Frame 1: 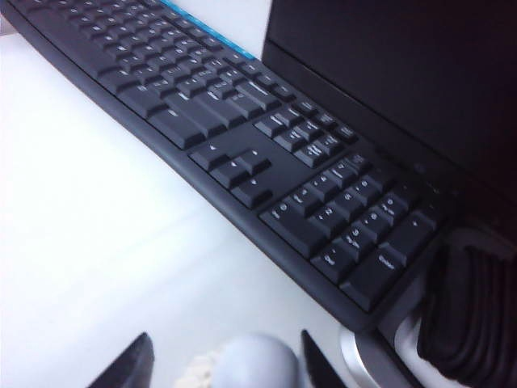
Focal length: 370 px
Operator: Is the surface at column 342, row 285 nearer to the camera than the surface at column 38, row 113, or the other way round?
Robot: the surface at column 342, row 285
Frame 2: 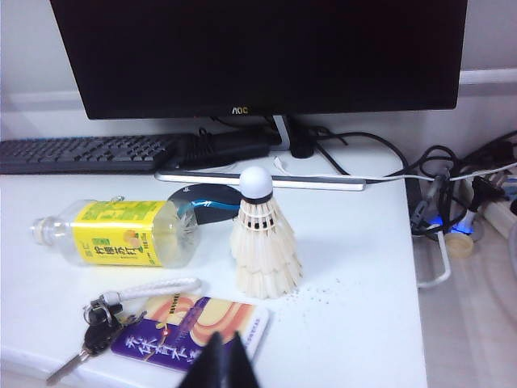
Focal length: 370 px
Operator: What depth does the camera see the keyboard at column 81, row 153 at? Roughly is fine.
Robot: 25 in
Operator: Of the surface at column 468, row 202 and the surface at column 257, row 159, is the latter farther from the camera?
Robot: yes
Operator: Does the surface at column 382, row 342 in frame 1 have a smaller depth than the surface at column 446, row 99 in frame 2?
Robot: yes
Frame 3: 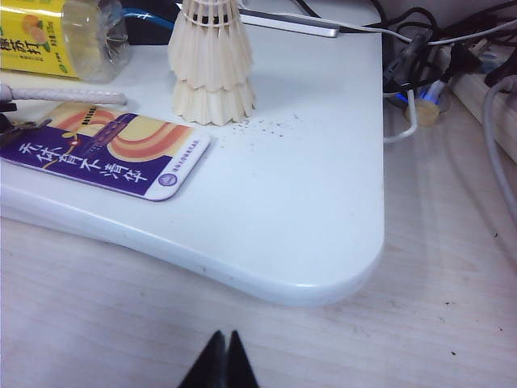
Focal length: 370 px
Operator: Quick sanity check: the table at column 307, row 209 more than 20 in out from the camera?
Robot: no
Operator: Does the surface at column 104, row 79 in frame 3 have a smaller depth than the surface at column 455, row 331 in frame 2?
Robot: yes
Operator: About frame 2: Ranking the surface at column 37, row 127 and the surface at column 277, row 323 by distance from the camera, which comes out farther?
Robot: the surface at column 37, row 127
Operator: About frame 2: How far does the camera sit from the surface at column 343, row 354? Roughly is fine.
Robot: 10 in
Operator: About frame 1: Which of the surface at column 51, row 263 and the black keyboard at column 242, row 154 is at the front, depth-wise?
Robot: the surface at column 51, row 263
